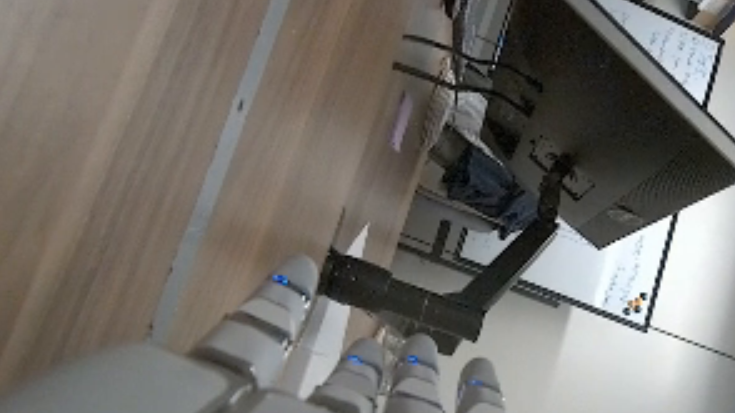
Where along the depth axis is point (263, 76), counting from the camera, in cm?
~31.6 cm
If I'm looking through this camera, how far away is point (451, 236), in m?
~2.225 m
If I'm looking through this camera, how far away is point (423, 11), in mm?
~790 mm
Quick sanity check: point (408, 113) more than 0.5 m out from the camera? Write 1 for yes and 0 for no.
1
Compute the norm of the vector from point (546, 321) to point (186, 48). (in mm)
~2150 mm
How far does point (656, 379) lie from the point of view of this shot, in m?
~2.064 m
